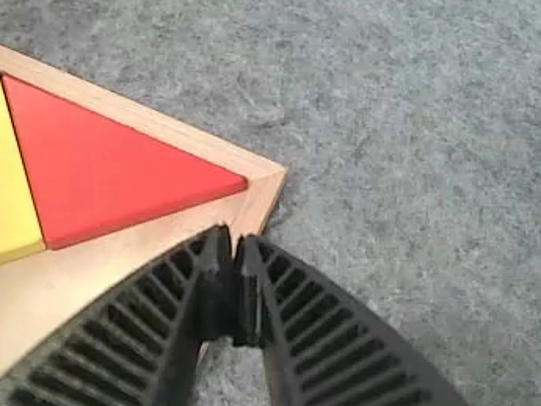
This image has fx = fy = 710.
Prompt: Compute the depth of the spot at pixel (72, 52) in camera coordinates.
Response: Approx. 10.7 inches

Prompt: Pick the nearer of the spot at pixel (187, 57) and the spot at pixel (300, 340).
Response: The spot at pixel (300, 340)

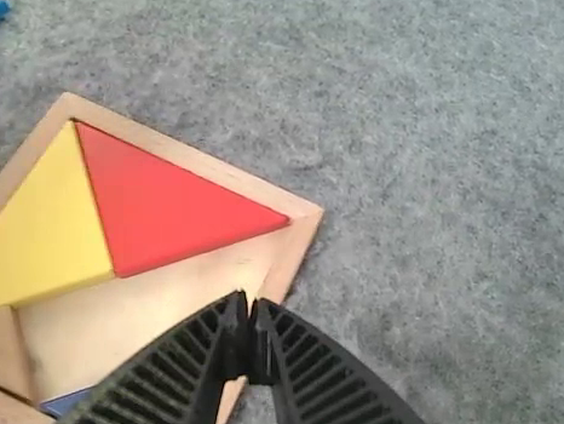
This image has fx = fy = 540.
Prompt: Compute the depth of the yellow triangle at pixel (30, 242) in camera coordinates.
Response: Approx. 8.1 inches

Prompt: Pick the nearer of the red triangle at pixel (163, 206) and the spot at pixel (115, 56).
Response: The red triangle at pixel (163, 206)

